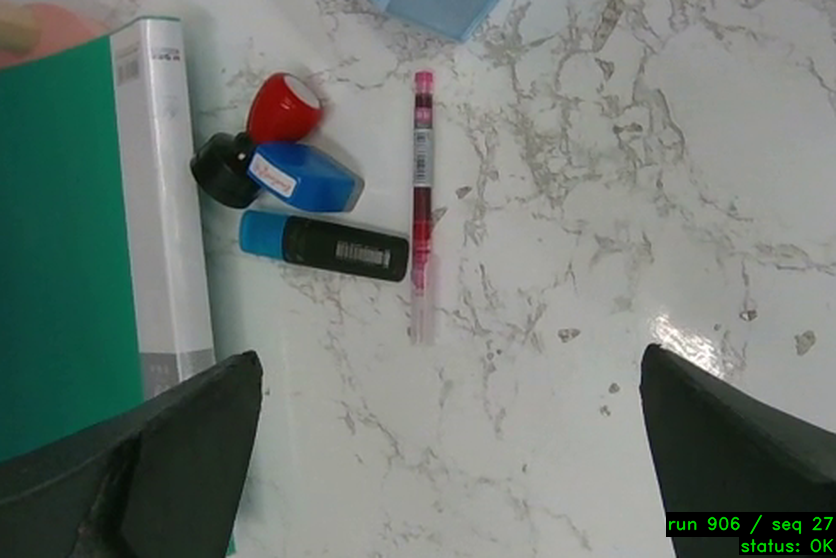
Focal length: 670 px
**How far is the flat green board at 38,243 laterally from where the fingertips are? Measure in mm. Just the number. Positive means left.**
273

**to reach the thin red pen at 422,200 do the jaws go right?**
No

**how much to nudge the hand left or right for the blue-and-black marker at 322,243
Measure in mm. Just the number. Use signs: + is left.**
71

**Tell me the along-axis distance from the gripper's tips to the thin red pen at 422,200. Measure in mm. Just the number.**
171

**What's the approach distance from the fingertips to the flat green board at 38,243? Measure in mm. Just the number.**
215

